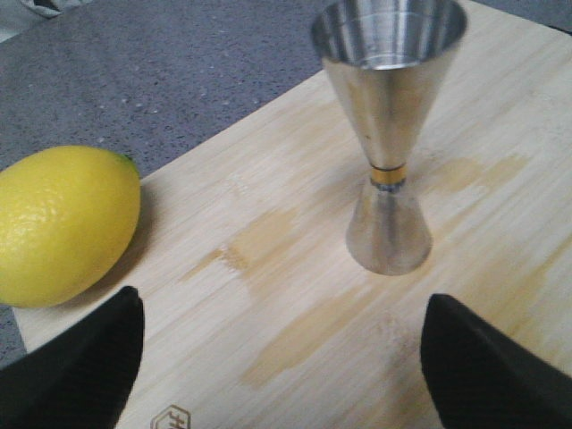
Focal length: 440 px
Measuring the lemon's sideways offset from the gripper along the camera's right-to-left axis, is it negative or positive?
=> positive
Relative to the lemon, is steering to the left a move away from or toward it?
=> toward
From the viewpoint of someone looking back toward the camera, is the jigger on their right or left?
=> left
